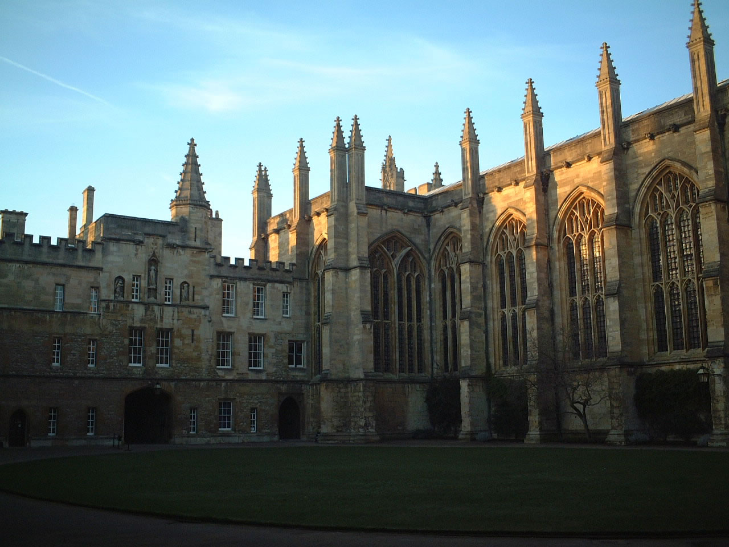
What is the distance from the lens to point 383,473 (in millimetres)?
19922

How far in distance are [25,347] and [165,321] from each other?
709 centimetres

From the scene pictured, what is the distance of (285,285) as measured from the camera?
46562mm

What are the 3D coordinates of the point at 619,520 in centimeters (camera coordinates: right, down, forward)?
(373, 360, 1155)

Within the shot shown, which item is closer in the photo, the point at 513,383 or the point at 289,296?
the point at 513,383

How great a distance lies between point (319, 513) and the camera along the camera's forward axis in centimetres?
1283

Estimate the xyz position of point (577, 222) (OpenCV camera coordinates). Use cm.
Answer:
(1017, -244, 3784)

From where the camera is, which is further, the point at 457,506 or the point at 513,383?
the point at 513,383

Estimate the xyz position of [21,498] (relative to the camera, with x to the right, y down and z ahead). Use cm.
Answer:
(-684, 448, 1578)

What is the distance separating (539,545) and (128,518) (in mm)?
6666

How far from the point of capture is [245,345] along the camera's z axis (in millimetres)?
44312

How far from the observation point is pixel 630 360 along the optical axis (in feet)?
109

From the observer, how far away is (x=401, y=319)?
4503 cm

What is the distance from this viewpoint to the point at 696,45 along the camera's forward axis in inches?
1271

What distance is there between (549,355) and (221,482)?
68.5 ft

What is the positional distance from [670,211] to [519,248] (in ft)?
29.0

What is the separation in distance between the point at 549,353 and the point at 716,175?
34.5ft

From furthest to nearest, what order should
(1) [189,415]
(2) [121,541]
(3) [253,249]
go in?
(3) [253,249], (1) [189,415], (2) [121,541]

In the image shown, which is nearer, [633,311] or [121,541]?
[121,541]

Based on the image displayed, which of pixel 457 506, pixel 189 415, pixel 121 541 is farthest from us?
pixel 189 415

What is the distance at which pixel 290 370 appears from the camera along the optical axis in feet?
150

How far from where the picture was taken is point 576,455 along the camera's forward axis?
2517cm

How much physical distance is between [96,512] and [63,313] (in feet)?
90.3
